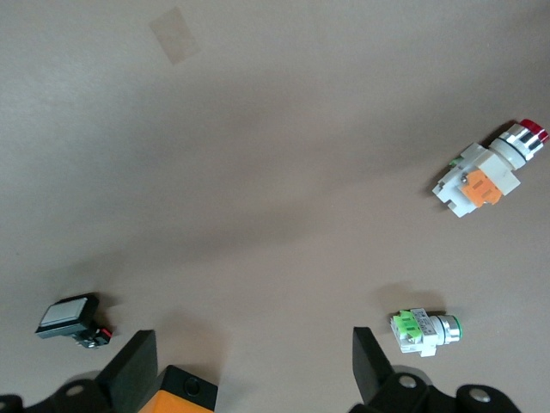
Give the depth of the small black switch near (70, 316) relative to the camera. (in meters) 0.316 m.
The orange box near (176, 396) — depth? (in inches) 14.4 in.
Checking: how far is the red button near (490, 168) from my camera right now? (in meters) 0.244 m.
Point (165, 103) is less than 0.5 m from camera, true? Yep.
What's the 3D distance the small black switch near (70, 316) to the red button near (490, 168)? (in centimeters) 38.6 cm.
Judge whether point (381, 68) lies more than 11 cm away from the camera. Yep.
